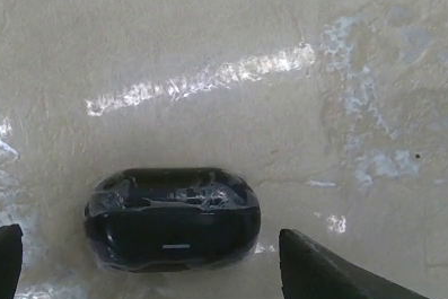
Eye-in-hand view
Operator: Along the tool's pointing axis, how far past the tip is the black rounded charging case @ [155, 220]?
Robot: 0.9 cm
